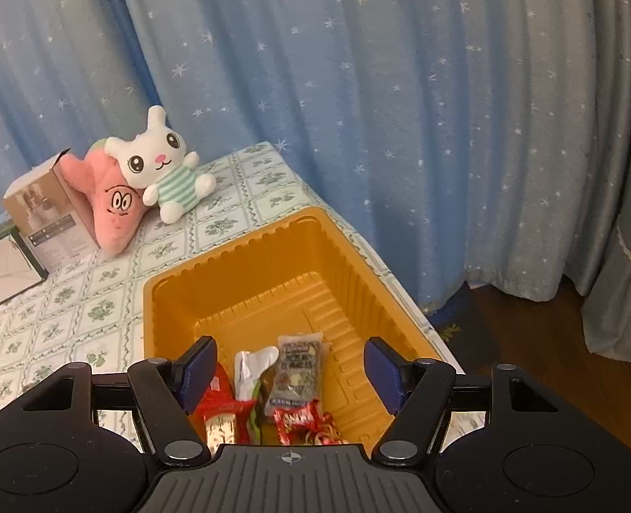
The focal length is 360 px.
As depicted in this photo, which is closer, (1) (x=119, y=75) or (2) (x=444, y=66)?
(1) (x=119, y=75)

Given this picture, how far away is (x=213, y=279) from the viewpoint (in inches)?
15.56

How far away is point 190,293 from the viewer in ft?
1.286

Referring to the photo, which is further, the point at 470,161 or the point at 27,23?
the point at 470,161

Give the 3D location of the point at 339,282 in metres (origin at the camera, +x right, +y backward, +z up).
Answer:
(0.024, -0.366, -0.025)

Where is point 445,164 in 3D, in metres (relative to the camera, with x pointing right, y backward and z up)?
(0.344, -0.909, 0.241)

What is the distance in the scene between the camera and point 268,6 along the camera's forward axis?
2.100 ft

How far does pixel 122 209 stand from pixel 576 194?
1.116 meters

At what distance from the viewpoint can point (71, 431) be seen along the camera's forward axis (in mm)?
53

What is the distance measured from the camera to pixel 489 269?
3.909ft

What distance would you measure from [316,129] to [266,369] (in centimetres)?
65.8

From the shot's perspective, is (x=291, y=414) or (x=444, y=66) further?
(x=444, y=66)

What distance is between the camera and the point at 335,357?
0.331m

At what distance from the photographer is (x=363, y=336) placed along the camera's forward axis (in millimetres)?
330

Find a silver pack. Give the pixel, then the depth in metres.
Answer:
(250, 370), 0.308 metres

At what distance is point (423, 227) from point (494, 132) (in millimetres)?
333

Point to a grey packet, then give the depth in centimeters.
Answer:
[297, 370], 30.1 centimeters

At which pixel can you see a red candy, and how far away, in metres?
(292, 420), 0.261 metres

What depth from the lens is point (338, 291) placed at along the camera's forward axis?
372mm

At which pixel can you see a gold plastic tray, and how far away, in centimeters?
(243, 245), 39.4 centimeters

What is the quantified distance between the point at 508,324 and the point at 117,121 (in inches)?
51.07
